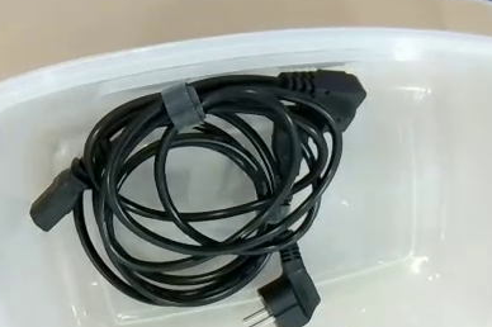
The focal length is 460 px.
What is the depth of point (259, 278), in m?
0.31
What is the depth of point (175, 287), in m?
0.29
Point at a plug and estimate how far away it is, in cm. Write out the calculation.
Pixel: (292, 299)
Edges: (267, 284), (313, 311)
Size in pixels = √((313 - 267)² + (311 - 284)²) = 53 px
Physical size ≈ 3.5 cm
Distance = focal length · physical size / size in pixels = 460 · 3.5 / 53 = 30.4 cm
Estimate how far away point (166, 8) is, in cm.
27.0
